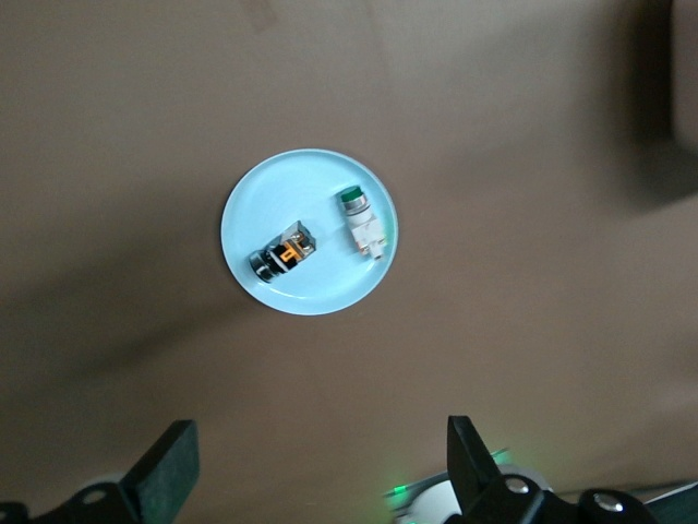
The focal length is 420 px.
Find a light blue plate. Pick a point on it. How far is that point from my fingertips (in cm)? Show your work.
Where the fingertips would meet: pixel (326, 426), depth ≈ 16.4 cm
Light blue plate: pixel (295, 186), depth ≈ 43.9 cm
Forward = object depth - fingertip depth = 43.9 - 16.4 = 27.5 cm
Right of the fingertips ≈ -4.9 cm
Down from the fingertips ≈ -14.6 cm
Straight-line distance = √(forward² + right² + down²) = √(27.5² + (-4.9)² + (-14.6)²) = 31.5 cm
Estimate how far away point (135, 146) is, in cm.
40.7
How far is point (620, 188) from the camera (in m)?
0.491
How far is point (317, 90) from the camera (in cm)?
40.9
